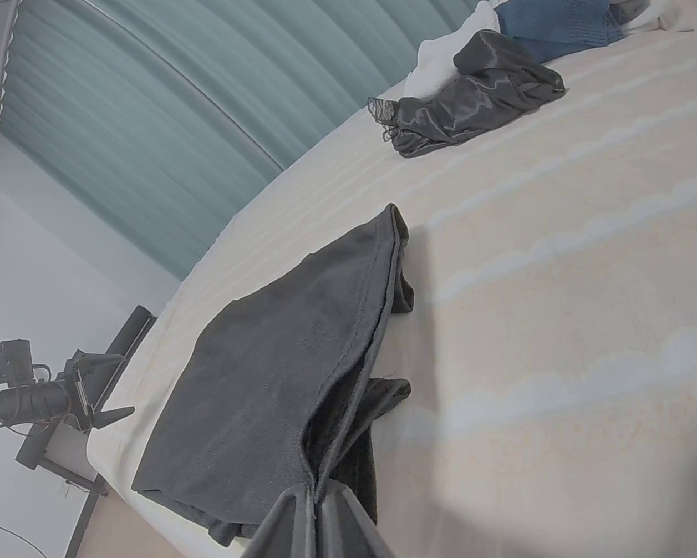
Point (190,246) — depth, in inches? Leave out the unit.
88.5
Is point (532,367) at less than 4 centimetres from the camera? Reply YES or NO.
NO.
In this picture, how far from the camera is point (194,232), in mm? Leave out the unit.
2148
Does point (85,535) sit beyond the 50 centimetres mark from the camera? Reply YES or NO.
YES.
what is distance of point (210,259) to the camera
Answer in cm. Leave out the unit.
102.4
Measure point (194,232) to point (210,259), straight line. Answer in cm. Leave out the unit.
136.9
